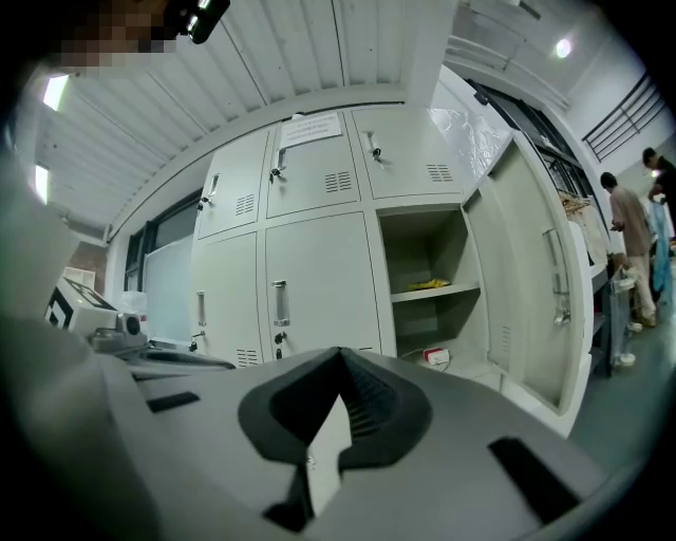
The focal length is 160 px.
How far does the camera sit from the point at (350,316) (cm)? Approximately 34.5 cm.
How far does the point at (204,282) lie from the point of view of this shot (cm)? 41.4 cm or so.
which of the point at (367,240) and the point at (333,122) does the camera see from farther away The point at (333,122) is more distant.
